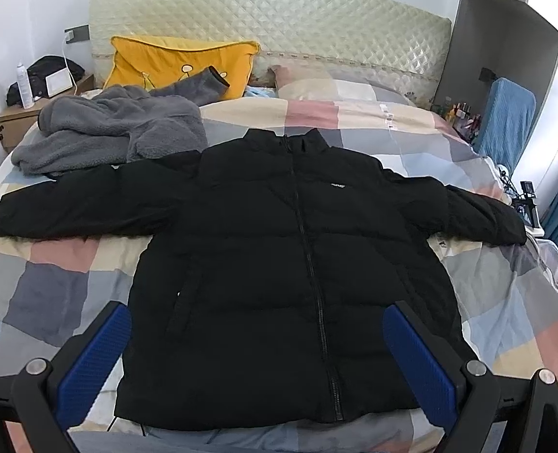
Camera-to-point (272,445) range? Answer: 31.4 centimetres
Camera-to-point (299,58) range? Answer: 117.7 centimetres
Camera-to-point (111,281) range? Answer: 45.3 centimetres
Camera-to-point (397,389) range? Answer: 32.9 centimetres
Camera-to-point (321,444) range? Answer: 31.8 centimetres
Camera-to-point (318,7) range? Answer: 103.1 centimetres
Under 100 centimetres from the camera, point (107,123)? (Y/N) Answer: Y
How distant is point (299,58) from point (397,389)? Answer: 127.6 centimetres
